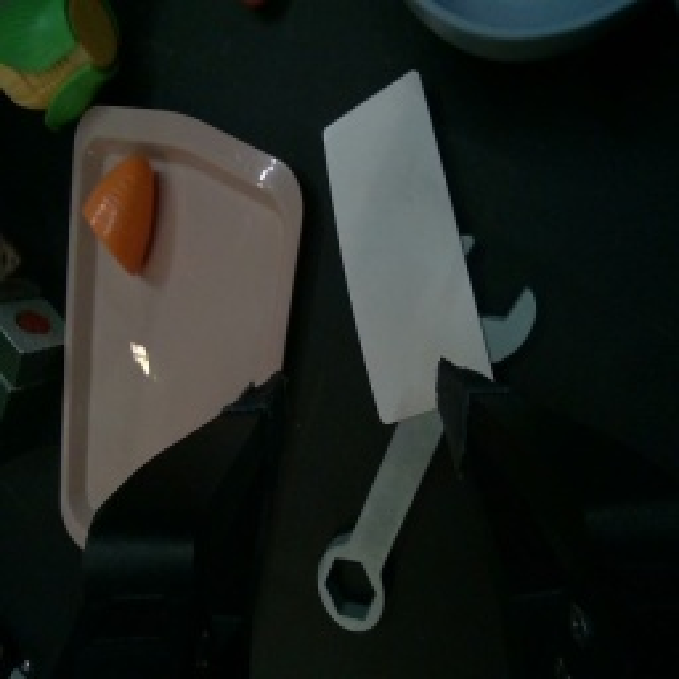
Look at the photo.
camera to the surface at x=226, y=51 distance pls The camera is 0.183 m from the surface at x=226, y=51.
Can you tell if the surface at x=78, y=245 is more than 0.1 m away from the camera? Yes
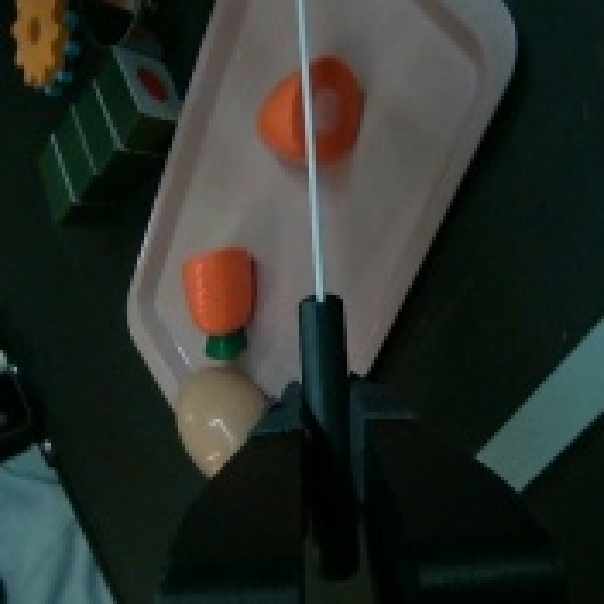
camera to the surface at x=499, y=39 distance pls The camera is 0.203 m from the surface at x=499, y=39.
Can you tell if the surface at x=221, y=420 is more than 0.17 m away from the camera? Yes
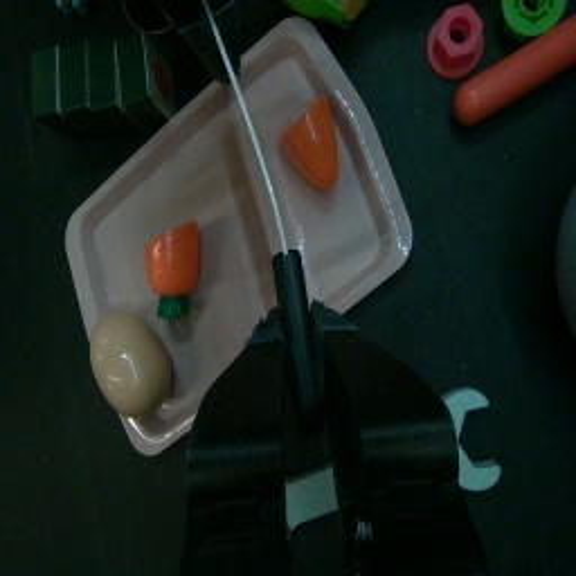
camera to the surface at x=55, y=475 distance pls The camera is 0.250 m from the surface at x=55, y=475.
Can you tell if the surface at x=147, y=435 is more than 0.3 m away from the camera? No
